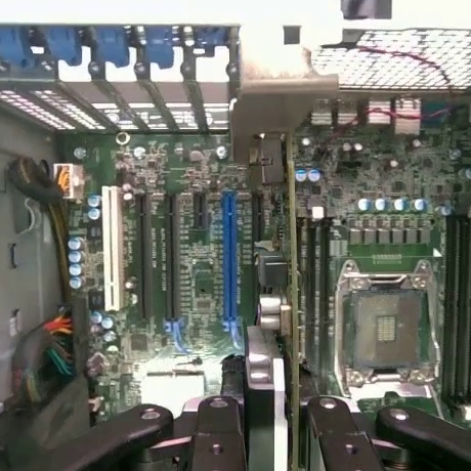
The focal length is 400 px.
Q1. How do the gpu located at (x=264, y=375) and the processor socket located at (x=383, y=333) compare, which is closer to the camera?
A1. gpu

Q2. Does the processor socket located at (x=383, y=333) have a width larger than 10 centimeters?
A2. no

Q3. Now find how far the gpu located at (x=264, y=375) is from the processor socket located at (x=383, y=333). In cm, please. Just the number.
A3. 20.3

